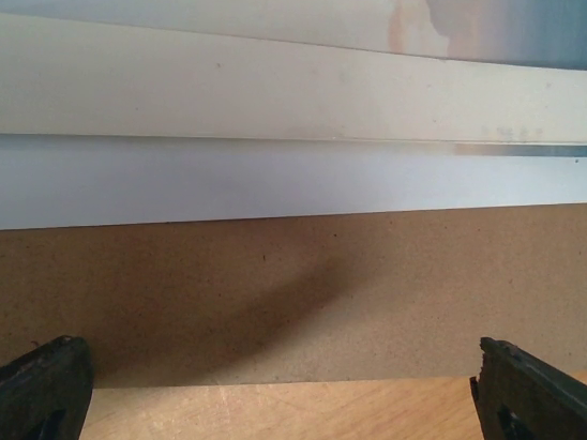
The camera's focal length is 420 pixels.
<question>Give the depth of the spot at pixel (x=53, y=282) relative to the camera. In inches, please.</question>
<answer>3.7 in.</answer>
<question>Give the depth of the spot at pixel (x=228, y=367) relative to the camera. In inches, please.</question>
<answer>4.4 in.</answer>
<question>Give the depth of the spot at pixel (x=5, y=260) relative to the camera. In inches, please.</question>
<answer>3.5 in.</answer>
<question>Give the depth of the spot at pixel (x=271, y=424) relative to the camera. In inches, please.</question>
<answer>4.7 in.</answer>
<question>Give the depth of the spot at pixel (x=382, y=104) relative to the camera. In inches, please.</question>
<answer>4.7 in.</answer>
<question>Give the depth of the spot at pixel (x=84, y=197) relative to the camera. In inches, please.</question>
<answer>3.7 in.</answer>
